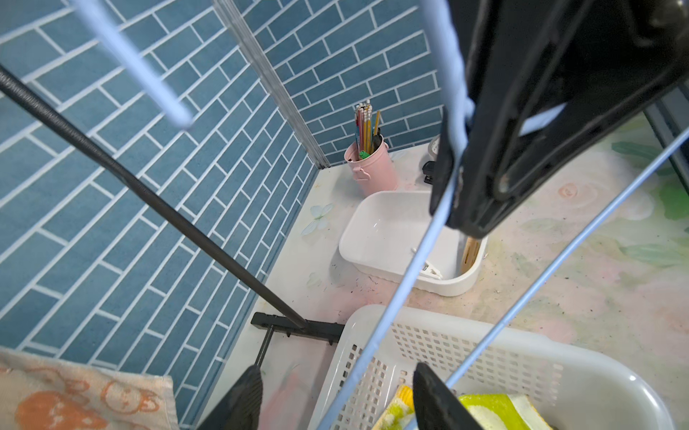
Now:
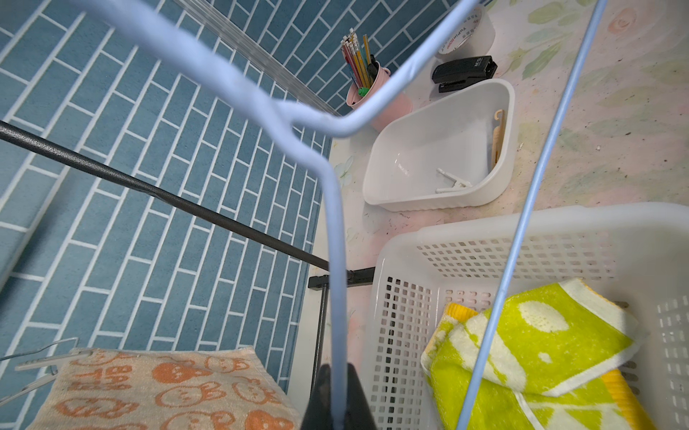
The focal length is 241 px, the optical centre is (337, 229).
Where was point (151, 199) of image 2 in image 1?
[99, 170]
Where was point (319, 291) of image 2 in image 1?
[262, 331]
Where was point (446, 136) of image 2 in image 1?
[425, 221]
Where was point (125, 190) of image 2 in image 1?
[68, 149]
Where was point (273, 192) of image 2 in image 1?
[242, 209]
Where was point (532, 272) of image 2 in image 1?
[487, 379]
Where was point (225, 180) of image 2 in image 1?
[196, 180]
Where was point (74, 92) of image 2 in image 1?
[49, 20]
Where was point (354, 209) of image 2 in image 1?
[322, 255]
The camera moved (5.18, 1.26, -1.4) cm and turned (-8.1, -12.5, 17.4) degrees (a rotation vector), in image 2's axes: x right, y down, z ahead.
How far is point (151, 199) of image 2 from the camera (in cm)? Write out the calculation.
In image 1: (99, 170)
Lens distortion: small
Without the rotation = (99, 170) rotated by (8.1, 12.5, -17.4) degrees = (172, 203)
Disparity in x = 172 - 151 = 21 px
Pixels from centre = 172 - 337 = -165 px
Depth = (focal length × move right - pixels from centre × move ahead) / disparity = (241 × 5.18 - (-165) × (-1.4)) / 21 = (1248.38 - 231) / 21 = 1017.38 / 21 = 48.4 cm
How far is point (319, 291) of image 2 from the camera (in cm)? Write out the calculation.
In image 1: (262, 331)
Lens distortion: small, but non-square pixels can throw off triangulation
Depth by eye ≈ 57.5 cm
